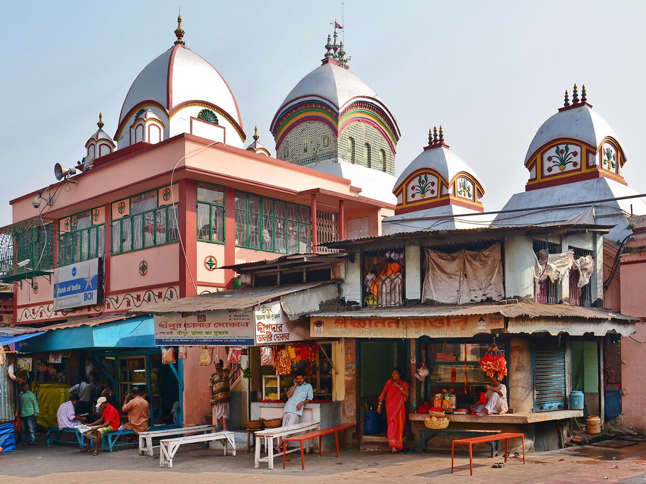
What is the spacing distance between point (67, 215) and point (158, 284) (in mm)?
5545

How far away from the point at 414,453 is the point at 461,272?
11.0 feet

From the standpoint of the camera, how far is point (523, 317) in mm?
11751

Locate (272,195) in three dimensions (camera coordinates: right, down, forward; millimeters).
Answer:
(-1336, -1242, 19743)

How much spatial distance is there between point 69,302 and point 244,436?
343 inches

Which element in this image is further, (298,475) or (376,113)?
(376,113)

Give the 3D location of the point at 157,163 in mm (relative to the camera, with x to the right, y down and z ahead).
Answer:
(-4109, -1949, 18416)

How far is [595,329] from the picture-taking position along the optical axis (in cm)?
1314

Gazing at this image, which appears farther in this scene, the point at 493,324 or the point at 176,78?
the point at 176,78

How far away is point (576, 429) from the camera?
47.5 ft

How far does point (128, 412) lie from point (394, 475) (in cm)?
659

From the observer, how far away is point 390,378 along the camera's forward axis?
597 inches

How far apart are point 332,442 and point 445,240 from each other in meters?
4.34

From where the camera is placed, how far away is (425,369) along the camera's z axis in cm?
1351

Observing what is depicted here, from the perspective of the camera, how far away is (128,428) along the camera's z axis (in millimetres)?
15245

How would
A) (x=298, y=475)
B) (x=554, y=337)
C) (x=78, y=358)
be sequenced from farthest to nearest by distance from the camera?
(x=78, y=358)
(x=554, y=337)
(x=298, y=475)

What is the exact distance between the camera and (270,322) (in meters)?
13.4

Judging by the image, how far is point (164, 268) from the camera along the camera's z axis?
18.1 meters

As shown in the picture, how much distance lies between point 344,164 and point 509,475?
16.7 metres

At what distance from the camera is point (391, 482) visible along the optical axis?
34.4 ft

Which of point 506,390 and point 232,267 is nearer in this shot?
point 506,390

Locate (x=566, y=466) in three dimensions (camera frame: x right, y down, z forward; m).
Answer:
(3.71, 3.43, 11.38)

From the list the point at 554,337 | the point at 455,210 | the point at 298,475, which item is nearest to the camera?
the point at 298,475
